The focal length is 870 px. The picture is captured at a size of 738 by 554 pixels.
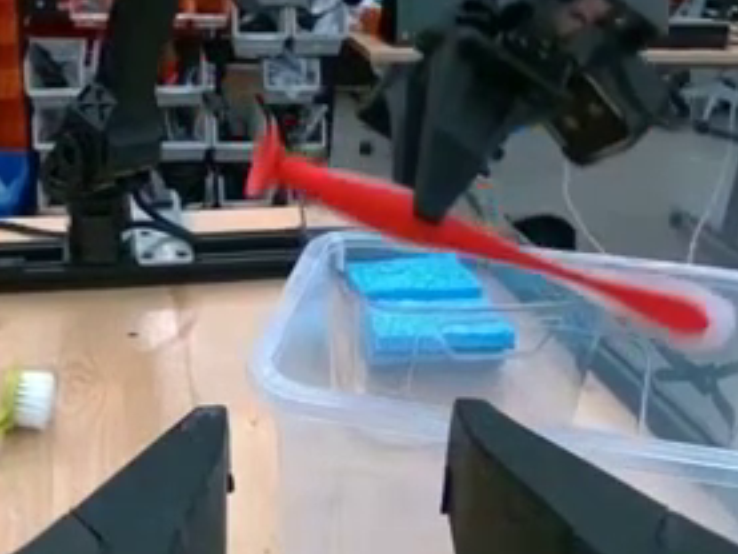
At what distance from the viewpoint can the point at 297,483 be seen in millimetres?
372

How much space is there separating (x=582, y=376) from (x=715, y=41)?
2419 mm

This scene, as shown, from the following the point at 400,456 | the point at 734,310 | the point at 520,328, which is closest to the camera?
the point at 400,456

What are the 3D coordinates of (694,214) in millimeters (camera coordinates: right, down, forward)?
(1219, -237, 3497)

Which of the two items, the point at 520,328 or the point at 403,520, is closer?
the point at 403,520

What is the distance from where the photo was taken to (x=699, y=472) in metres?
0.32

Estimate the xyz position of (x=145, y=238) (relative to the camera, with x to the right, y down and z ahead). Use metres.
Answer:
(-0.209, -0.036, 0.781)

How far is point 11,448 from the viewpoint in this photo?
1.716 ft

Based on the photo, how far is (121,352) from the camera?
64.3cm

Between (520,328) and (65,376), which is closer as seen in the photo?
(520,328)

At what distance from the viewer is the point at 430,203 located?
36.7cm

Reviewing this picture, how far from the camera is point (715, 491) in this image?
332 mm

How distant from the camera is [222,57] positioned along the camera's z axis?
2.31 m

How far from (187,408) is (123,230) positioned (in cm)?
23.2

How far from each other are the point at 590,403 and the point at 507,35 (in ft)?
0.88

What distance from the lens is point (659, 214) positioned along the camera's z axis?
11.385 feet

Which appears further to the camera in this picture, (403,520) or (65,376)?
(65,376)

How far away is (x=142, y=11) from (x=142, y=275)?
0.23 meters

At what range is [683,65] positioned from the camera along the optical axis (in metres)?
2.57

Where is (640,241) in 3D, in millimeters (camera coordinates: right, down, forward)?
(938, -125, 3204)

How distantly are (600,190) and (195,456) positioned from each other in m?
3.75

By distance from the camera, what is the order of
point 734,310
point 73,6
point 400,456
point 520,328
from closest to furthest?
point 400,456
point 734,310
point 520,328
point 73,6

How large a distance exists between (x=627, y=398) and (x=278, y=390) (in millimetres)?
270
